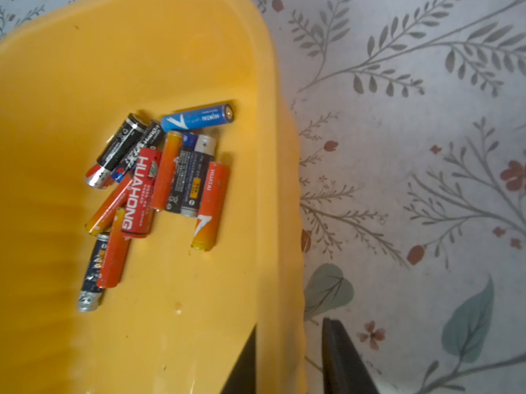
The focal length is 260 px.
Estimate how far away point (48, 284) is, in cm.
14.6
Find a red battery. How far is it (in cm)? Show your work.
Location: (138, 216)
Opposite edges: (135, 237), (147, 148)
Apparent size = √((147 - 135)² + (237 - 148)²) = 90 px
Real size ≈ 4.7 cm
Distance from the camera = focal length · real size / apparent size = 260 · 4.7 / 90 = 13.6 cm
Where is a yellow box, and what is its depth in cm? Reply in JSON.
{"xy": [164, 44], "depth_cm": 12.6}
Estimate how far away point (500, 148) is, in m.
0.112
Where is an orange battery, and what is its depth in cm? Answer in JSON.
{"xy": [216, 178], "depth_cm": 13.7}
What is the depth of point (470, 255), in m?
0.109
